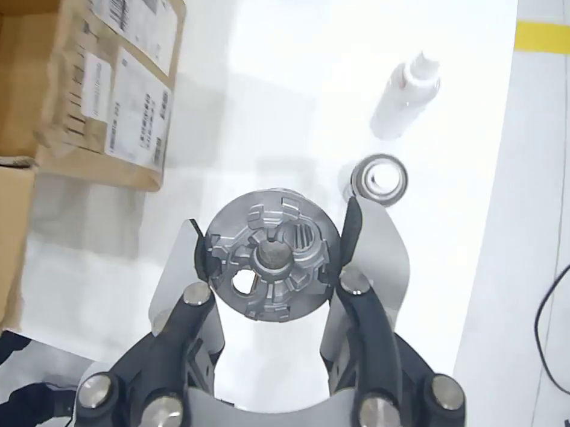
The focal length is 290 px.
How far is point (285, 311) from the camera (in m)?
0.114
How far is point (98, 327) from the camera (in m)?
0.369
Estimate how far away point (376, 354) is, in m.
0.070
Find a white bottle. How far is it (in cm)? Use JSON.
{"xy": [415, 82], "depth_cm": 20.5}
